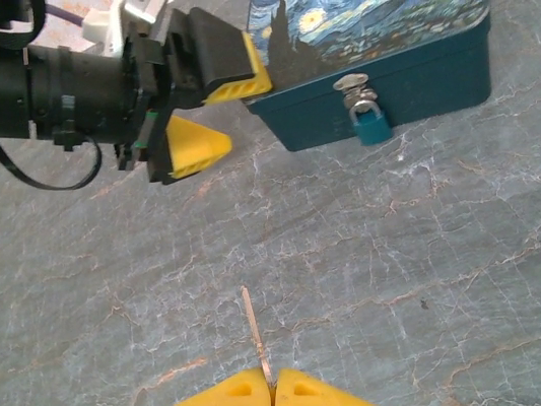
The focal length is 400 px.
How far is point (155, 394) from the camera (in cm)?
33.7
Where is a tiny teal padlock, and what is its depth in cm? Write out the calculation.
Position in the image: (370, 126)
Endpoints: (354, 129), (383, 115)
Apparent size = √((383 − 354)² + (129 − 115)²) = 32 px
Real size ≈ 2.4 cm
Depth = focal length × real size ÷ apparent size = 400 × 2.4 ÷ 32 = 30.0 cm
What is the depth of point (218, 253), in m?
0.359
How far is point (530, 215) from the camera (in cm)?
24.4
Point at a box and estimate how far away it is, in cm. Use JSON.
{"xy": [420, 50], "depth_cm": 24.4}
